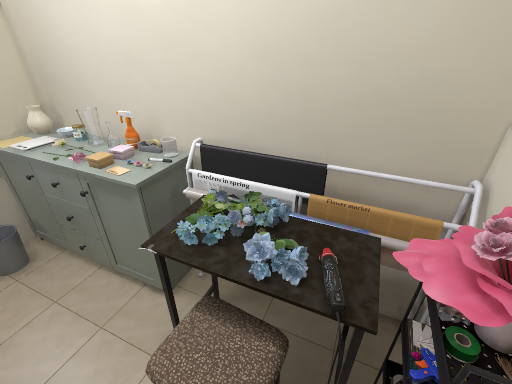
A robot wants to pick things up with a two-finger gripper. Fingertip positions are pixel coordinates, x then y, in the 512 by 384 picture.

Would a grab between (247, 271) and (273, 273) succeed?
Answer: Yes

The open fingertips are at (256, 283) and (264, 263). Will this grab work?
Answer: No

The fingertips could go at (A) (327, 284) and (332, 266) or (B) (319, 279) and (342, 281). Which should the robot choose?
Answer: B

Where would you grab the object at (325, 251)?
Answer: [[320, 283], [343, 286]]

